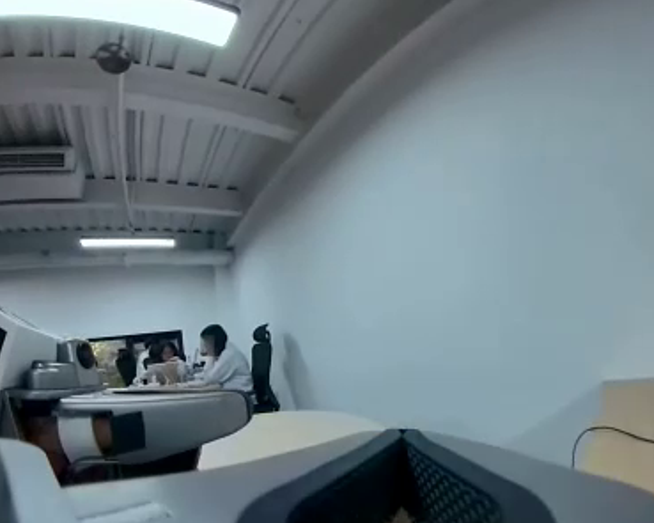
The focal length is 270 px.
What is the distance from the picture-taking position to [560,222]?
691mm

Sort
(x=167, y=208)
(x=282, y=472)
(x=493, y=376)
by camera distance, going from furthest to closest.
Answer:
(x=167, y=208)
(x=493, y=376)
(x=282, y=472)

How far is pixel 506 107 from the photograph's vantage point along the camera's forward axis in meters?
0.864

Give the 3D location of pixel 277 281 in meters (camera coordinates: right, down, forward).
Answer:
(-0.477, 0.181, 2.640)

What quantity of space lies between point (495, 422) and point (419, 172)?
48.40 inches

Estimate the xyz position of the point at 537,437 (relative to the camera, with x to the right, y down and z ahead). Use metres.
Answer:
(0.781, 0.686, 0.677)

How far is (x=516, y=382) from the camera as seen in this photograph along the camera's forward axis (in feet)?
2.583

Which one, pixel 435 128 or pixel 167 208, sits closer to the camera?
pixel 435 128

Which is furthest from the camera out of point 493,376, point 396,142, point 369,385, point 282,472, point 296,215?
point 296,215

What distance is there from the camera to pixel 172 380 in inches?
81.15

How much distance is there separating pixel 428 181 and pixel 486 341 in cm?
78.9

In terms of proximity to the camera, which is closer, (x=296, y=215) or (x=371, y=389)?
(x=371, y=389)

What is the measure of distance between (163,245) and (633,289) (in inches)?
161.24

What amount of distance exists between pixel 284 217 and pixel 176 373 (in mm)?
1622

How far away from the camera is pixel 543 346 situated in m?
0.716

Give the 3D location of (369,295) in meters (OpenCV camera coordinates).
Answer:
(0.241, 0.194, 1.537)

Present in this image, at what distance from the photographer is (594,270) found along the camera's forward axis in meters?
0.583

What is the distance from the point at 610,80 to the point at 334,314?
1908 mm

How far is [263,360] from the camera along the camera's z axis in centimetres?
237.5

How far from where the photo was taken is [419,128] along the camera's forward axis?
4.101 ft

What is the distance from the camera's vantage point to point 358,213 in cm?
162.4

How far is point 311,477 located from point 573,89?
124.9cm

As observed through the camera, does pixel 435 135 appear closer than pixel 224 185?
Yes
